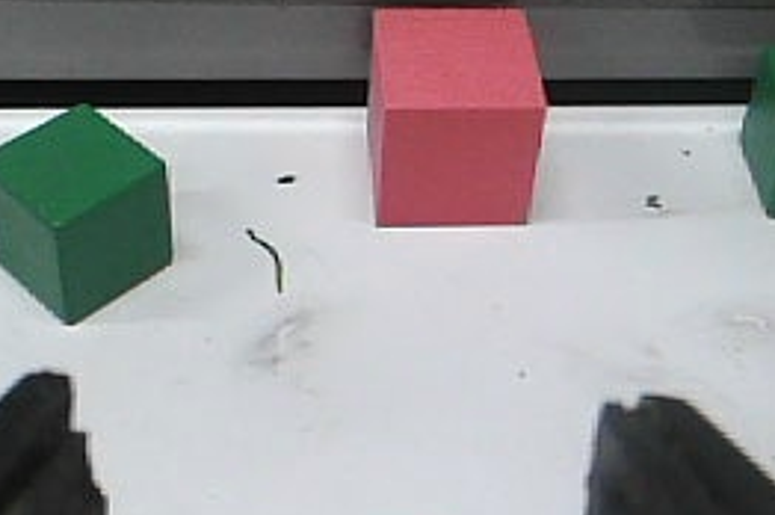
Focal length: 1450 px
Q: Do you know how wide the pink cube near x=457, y=102 is (centimeters)?
A: 6.1
Q: what is distance of the pink cube near x=457, y=102 to the camera
Use centimeters.
A: 51.4
